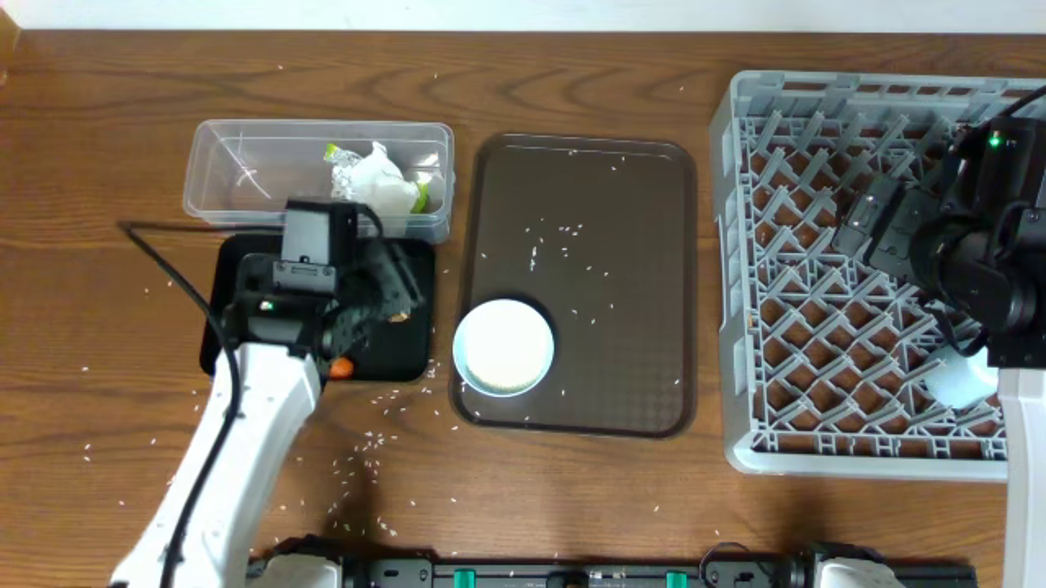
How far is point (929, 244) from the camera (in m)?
0.529
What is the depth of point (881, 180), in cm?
57.1
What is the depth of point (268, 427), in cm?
49.0
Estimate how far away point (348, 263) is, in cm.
62.9
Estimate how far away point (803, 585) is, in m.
0.700
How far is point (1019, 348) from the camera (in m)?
0.406
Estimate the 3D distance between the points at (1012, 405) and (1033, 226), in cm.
10.6
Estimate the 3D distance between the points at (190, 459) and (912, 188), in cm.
53.5
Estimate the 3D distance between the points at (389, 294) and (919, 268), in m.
0.453
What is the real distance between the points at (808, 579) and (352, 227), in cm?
52.4
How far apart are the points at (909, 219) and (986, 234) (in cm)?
7.9
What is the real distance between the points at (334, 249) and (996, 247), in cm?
47.2
